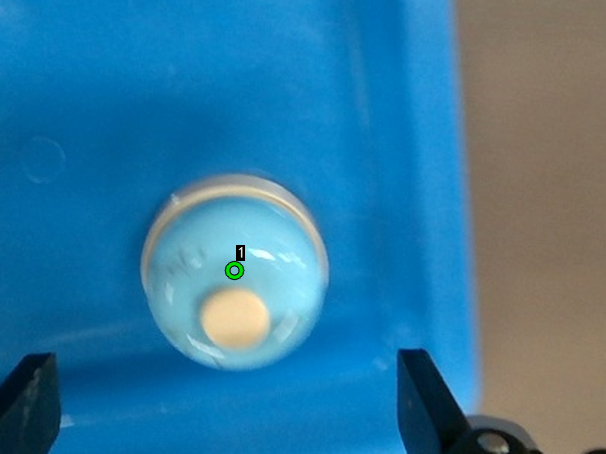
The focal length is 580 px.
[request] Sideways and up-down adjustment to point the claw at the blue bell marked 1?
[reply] Move 1 mm to the right and 21 mm up to align with the blue bell marked 1.
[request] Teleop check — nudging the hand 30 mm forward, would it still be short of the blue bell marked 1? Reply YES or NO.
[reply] NO
